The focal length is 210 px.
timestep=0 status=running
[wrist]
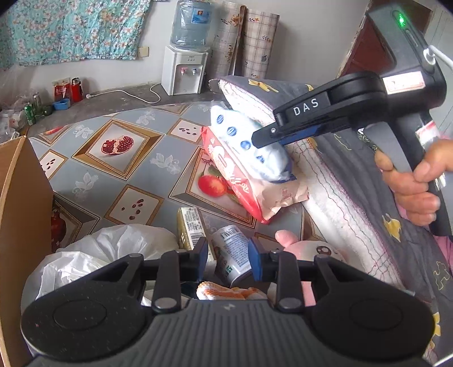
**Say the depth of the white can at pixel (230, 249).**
The camera is 22.3 centimetres from the white can at pixel (230, 249).

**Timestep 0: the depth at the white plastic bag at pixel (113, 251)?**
Estimated at 16.1 centimetres.

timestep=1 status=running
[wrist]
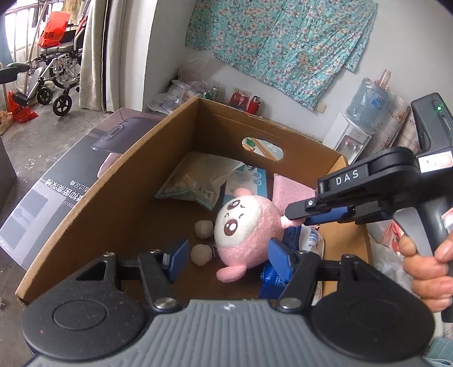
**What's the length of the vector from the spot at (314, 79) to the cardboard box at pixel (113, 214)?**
Estimated: 176.1 centimetres.

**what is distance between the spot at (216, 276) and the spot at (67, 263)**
Around 16.0 centimetres.

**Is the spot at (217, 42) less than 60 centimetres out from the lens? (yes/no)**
no

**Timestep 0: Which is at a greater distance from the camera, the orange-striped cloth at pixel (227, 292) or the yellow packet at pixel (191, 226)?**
the yellow packet

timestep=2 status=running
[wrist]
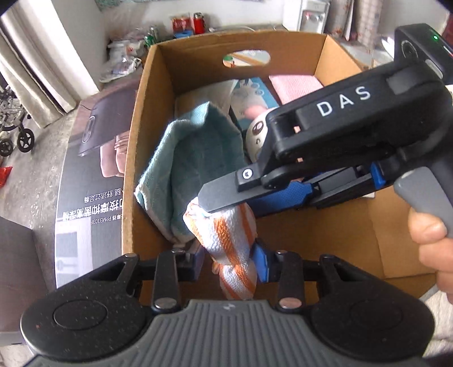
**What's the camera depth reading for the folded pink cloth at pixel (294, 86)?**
That's 28.8 centimetres.

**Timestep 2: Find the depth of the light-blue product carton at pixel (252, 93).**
Roughly 28.8 centimetres from the viewpoint.

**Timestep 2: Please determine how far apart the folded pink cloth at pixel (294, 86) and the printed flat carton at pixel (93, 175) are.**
That's roughly 38.1 centimetres.

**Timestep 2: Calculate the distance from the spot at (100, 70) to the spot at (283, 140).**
Somewhere around 160.5 centimetres.

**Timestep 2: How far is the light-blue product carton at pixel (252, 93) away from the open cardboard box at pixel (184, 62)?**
About 12.0 centimetres apart.

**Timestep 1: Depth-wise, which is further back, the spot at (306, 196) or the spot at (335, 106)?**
The spot at (335, 106) is the farther one.

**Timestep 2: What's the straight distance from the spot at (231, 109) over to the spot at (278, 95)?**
Just about 7.8 centimetres.

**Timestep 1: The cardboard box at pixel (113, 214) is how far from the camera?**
About 19.0 centimetres.

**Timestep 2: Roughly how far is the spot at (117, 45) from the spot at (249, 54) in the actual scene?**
~147.0 centimetres

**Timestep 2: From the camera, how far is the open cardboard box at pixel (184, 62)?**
The open cardboard box at pixel (184, 62) sits about 28.2 centimetres away.

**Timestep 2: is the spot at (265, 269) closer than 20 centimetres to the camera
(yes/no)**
yes

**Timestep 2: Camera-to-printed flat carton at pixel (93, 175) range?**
It's roughly 33.5 centimetres from the lens.

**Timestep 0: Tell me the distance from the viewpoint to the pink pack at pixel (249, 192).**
30.0 centimetres.

